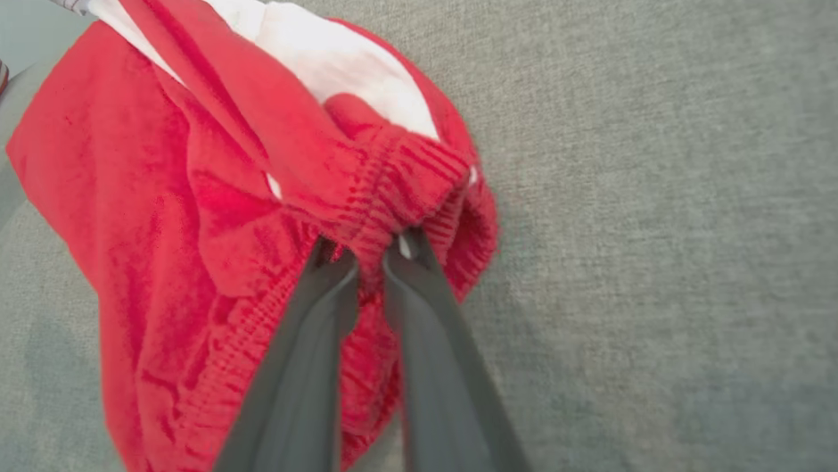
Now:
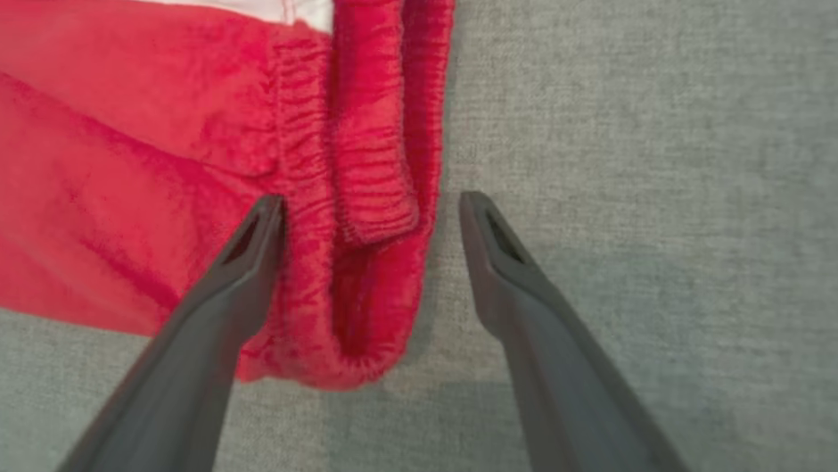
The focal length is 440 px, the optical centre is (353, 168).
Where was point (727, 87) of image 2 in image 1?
[542, 293]
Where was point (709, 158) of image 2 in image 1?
[531, 364]
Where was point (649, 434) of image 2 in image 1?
on the gripper
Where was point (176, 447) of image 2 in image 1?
on the gripper
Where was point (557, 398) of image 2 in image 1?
on the gripper
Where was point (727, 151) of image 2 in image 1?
[546, 357]
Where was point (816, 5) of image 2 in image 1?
[614, 209]
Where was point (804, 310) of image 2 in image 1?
out of view
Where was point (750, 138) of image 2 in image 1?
[565, 344]
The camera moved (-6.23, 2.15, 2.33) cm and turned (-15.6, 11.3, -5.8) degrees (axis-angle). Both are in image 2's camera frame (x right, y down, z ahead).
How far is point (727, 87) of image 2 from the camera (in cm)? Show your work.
Match in image 1: (542, 293)
Lens distortion: too large to triangulate
Depth ≈ 9.7 cm
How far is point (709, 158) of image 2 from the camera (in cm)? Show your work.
Match in image 1: (531, 364)
Lens distortion: small
Corrected for the turn = (531, 364) rotated by (15.6, -11.3, 5.8) degrees = (414, 237)
Shift in x = 414 − 709 = -295 px
Pixels from centre = 414 − 353 = 61 px
Depth = (focal length × move right − pixels from centre × move ahead) / shift = (440 × (-6.23) − 61 × 2.33) / (-295) = (-2741.2 − 142.13) / (-295) = -2883.33 / (-295) = 9.8 cm
